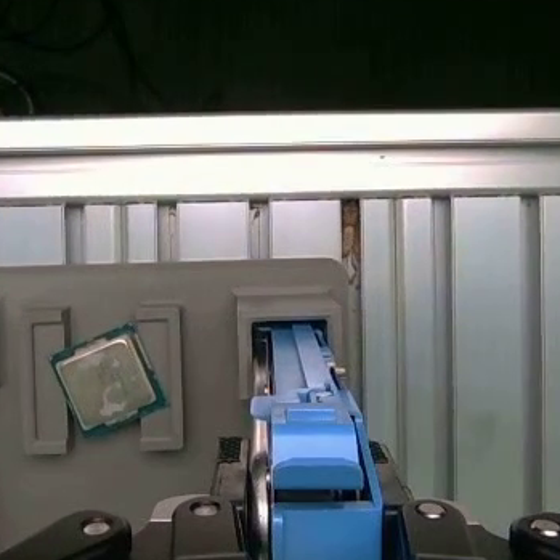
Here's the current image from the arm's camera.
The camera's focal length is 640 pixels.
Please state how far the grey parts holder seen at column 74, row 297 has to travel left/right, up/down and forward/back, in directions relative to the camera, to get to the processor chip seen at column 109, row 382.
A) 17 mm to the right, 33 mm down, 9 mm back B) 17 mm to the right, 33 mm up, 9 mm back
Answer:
A)
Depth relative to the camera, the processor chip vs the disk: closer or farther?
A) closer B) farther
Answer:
B)
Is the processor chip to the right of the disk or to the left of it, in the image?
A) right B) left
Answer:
B)
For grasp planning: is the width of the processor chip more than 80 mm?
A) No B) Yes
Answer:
A)
